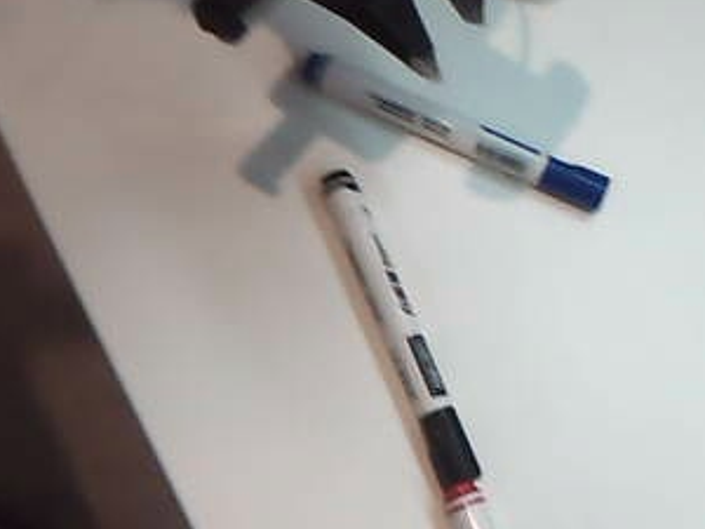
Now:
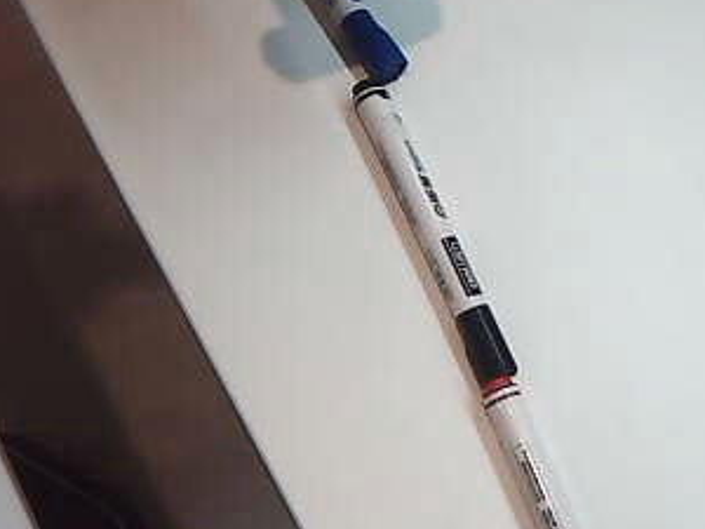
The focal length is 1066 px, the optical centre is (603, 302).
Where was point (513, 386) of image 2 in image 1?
[477, 492]
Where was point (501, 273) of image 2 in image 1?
[467, 370]
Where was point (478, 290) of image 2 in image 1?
[443, 391]
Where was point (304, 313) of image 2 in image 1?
[260, 412]
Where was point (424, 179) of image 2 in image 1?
[391, 275]
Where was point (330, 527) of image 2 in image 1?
out of view
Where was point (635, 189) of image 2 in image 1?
[607, 282]
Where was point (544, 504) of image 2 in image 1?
out of view
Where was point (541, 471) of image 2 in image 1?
out of view
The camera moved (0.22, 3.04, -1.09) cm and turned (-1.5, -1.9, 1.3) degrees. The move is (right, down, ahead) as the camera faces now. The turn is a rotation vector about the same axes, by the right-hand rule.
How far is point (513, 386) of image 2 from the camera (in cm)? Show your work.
Same point in image 1: (477, 492)
Lens distortion: small
With the camera's turn undone = (477, 492) rotated by (1.5, 1.9, -1.3) degrees = (517, 465)
Disparity in y = 465 - 386 = 79 px
Pixels from centre = 465 - 302 = 163 px
Depth = (focal length · move down - pixels from centre · move ahead) / disparity = (1066 · 3.04 - 163 · (-1.09)) / 79 = (3240.64 - (-177.67)) / 79 = 3418.31 / 79 = 43.3 cm
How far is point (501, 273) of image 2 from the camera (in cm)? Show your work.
Same point in image 1: (467, 370)
Lens distortion: small
With the camera's turn undone = (467, 370) rotated by (1.5, 1.9, -1.3) degrees = (504, 344)
Disparity in y = 344 - 273 = 71 px
Pixels from centre = 344 - 302 = 42 px
Depth = (focal length · move down - pixels from centre · move ahead) / disparity = (1066 · 3.04 - 42 · (-1.09)) / 71 = (3240.64 - (-45.78)) / 71 = 3286.42 / 71 = 46.3 cm
